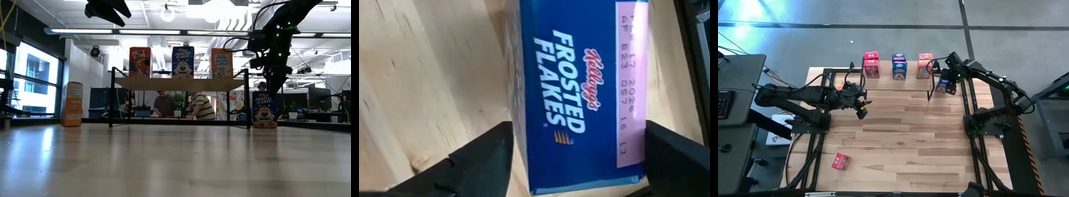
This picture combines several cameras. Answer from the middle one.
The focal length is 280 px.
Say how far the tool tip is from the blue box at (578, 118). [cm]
It measures 2.2 cm.
